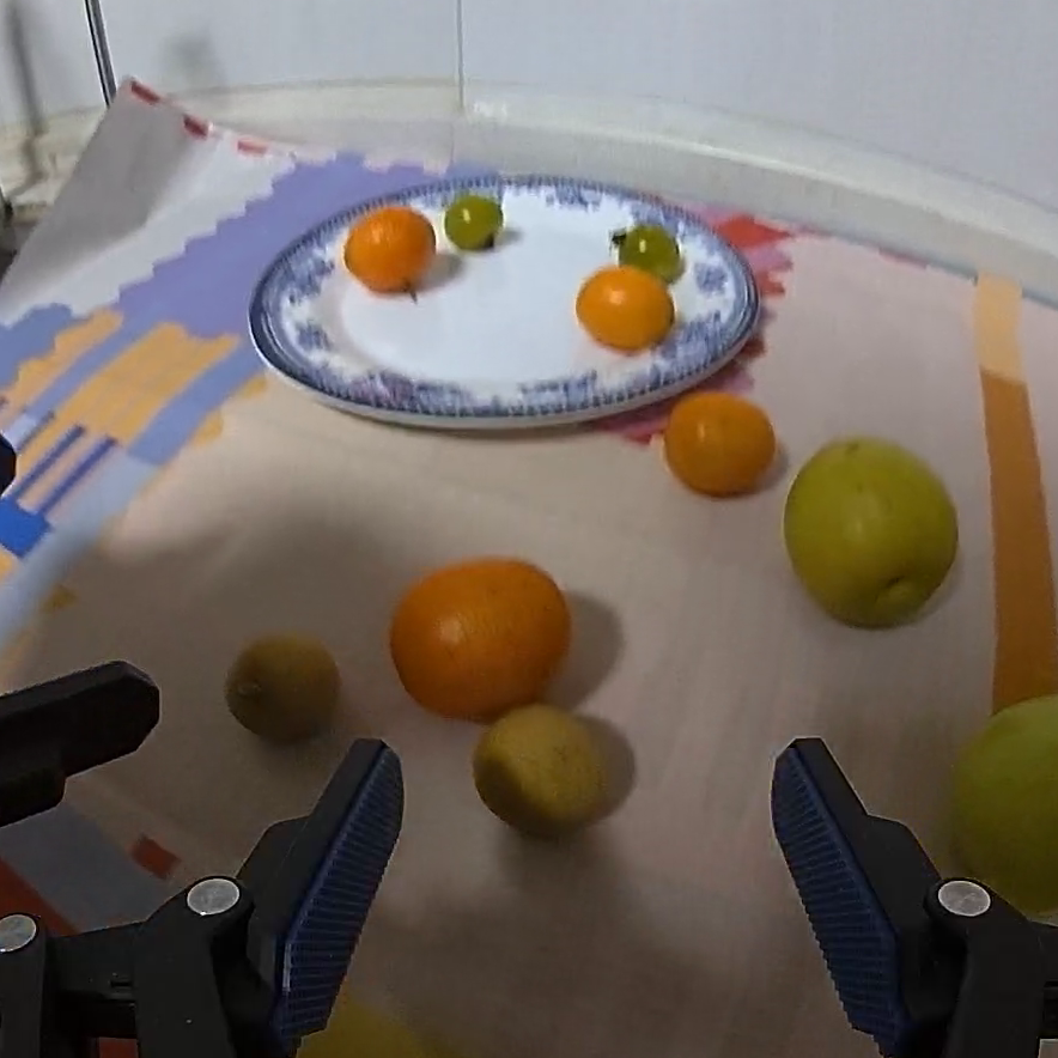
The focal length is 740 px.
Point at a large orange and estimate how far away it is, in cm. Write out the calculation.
Pixel: (480, 633)
Opposite edges: (398, 672), (565, 603)
Apparent size = sqrt((565 - 398)^2 + (672 - 603)^2) = 181 px
True size: about 4.0 cm
Distance = focal length * true size / apparent size = 740 * 4.0 / 181 = 16.4 cm
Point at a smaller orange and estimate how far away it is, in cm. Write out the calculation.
Pixel: (719, 444)
Opposite edges: (663, 444), (776, 444)
Apparent size = 776 - 663 = 113 px
True size: about 3.4 cm
Distance = focal length * true size / apparent size = 740 * 3.4 / 113 = 22.3 cm
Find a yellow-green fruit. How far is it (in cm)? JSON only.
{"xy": [1045, 795], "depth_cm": 12.3}
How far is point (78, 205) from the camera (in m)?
0.348
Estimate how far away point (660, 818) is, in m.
0.161
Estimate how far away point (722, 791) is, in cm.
16.6
